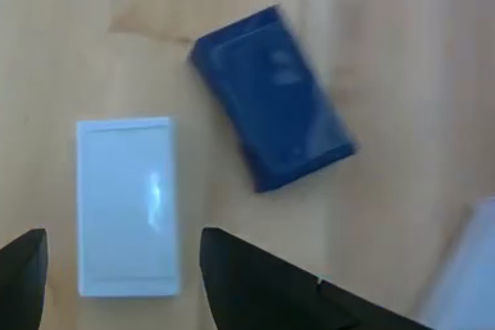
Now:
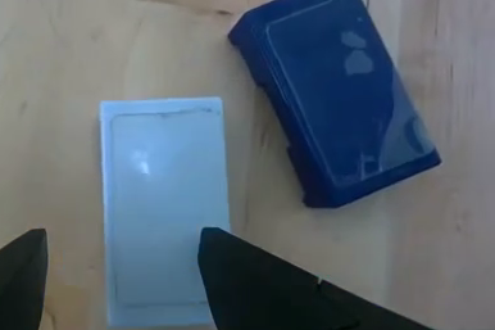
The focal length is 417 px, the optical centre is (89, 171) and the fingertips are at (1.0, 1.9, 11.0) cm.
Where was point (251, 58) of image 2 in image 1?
[207, 75]
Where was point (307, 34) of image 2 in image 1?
[245, 54]
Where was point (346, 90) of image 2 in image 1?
[279, 97]
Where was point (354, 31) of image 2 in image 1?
[282, 52]
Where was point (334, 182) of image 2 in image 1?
[271, 170]
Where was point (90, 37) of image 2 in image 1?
[77, 64]
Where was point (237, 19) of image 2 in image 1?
[193, 45]
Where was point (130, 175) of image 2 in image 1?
[98, 179]
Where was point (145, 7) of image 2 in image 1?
[121, 38]
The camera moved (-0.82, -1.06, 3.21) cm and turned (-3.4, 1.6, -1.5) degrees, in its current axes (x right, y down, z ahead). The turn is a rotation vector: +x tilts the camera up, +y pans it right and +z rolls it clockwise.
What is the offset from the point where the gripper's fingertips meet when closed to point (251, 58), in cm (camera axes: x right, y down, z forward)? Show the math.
Match in image 1: (207, 75)
Lens distortion: small
Corrected for the turn = (207, 75) rotated by (3.4, -1.6, 1.5) degrees = (199, 52)
Disparity in x = 199 − 251 = -52 px
Pixels from centre = 199 − 89 = 110 px
Depth = (focal length × move right − pixels from centre × move ahead) ÷ disparity = (417 × (-0.82) − 110 × 3.21) ÷ (-52) = (-341.94 − 353.1) ÷ (-52) = -695.04 ÷ (-52) = 13.4 cm
Right of the camera = (x − centre x) × depth ÷ focal length = (251 − 89) × 13.4 ÷ 417 = 5.2 cm
Down from the camera = (y − centre y) × depth ÷ focal length = (58 − 171) × 13.4 ÷ 417 = -3.6 cm
From the fingertips = (right, down, depth) − fingertips = (5.2, -3.6, 13.4) − (1.0, 1.9, 11.0) = (4.2, -5.5, 2.4) cm
Between the fingers? no
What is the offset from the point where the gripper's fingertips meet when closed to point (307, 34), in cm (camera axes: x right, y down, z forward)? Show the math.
Match in image 1: (245, 54)
Lens distortion: small
Corrected for the turn = (245, 54) rotated by (3.4, -1.6, 1.5) degrees = (238, 32)
Disparity in x = 238 − 307 = -69 px
Pixels from centre = 238 − 89 = 149 px
Depth = (focal length × move right − pixels from centre × move ahead) ÷ disparity = (417 × (-0.82) − 149 × 3.21) ÷ (-69) = (-341.94 − 478.29) ÷ (-69) = -820.23 ÷ (-69) = 11.9 cm
Right of the camera = (x − centre x) × depth ÷ focal length = (307 − 89) × 11.9 ÷ 417 = 6.2 cm
Down from the camera = (y − centre y) × depth ÷ focal length = (34 − 171) × 11.9 ÷ 417 = -3.9 cm
From the fingertips = (right, down, depth) − fingertips = (6.2, -3.9, 11.9) − (1.0, 1.9, 11.0) = (5.2, -5.8, 0.9) cm
Between the fingers? no
